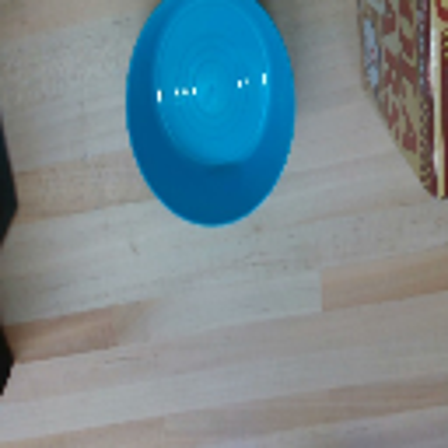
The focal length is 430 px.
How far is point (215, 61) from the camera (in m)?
0.363
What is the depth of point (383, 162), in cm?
37.6
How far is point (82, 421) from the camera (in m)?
0.472
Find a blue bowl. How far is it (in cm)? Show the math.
Location: (211, 103)
Opposite edges: (127, 113), (292, 113)
Span in pixels = 292 − 127 = 165 px
Real span ≈ 13.4 cm
Depth = focal length × real span ÷ span in pixels = 430 × 13.4 ÷ 165 = 34.9 cm
